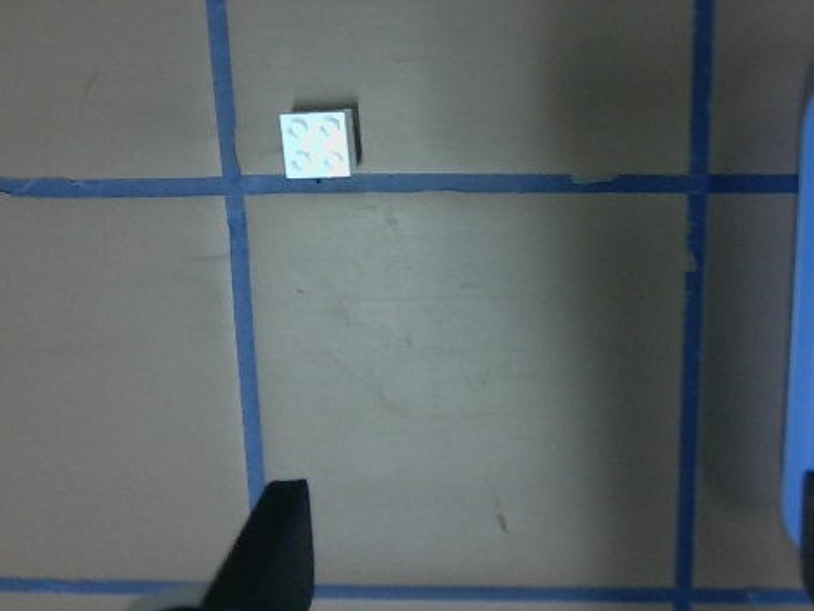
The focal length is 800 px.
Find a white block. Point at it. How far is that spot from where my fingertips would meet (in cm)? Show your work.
Where the fingertips would meet: pixel (550, 493), depth ≈ 16.0 cm
White block: pixel (319, 149), depth ≈ 39.5 cm
Forward = object depth - fingertip depth = 39.5 - 16.0 = 23.5 cm
Right of the fingertips ≈ -9.5 cm
Down from the fingertips ≈ -8.5 cm
Total distance = √(forward² + right² + down²) = √(23.5² + (-9.5)² + (-8.5)²) = 26.7 cm
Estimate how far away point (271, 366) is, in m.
0.441
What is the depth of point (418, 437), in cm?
44.7
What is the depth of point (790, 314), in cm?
42.8
